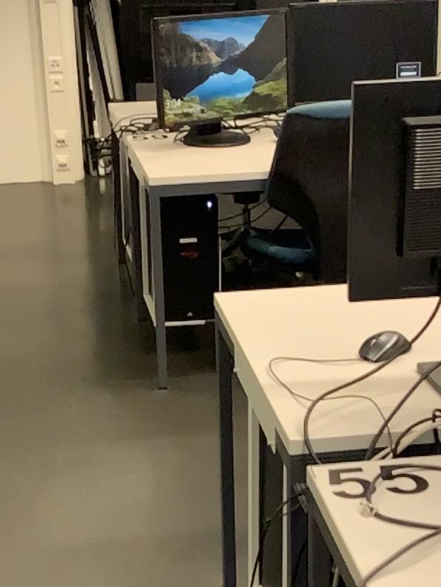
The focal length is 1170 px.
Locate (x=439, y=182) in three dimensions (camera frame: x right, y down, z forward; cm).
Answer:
(35, -18, 190)

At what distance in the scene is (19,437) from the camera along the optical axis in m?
3.62

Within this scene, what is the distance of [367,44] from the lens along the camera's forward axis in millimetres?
4395

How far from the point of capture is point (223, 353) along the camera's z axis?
268 centimetres

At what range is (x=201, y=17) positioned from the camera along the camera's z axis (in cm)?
421

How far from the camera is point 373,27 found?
173 inches

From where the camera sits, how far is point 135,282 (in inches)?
160

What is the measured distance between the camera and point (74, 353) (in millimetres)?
4301

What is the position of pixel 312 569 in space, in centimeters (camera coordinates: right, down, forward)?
(14, 43, 182)

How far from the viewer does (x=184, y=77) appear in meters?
4.25

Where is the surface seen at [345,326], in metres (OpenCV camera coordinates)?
(0.24, 0.06, 2.29)

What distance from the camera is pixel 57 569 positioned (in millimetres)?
2857
